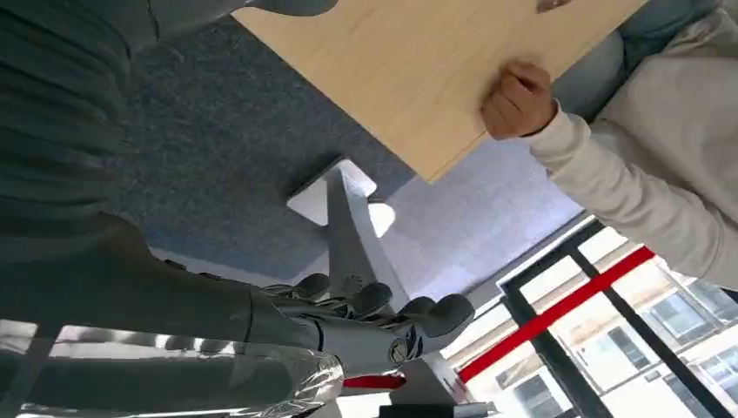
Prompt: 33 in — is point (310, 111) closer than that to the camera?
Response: No.

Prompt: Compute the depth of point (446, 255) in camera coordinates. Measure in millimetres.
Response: It's 2690 mm away.

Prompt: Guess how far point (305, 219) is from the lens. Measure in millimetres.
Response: About 1777 mm.

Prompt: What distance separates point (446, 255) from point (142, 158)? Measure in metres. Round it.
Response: Around 2.02 m, point to point.

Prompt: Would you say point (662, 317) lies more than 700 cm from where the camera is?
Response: No.

